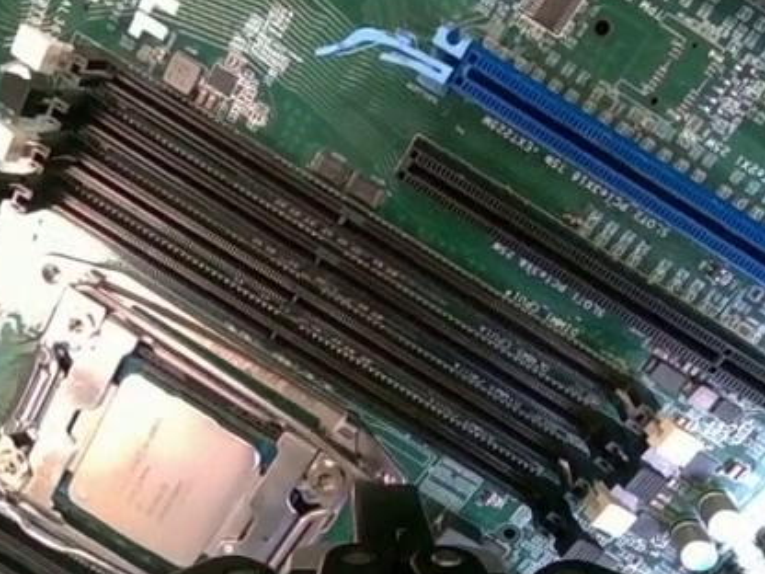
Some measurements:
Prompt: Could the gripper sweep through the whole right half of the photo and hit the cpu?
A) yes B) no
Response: B)

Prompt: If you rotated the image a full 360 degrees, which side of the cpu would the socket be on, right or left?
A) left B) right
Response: B)

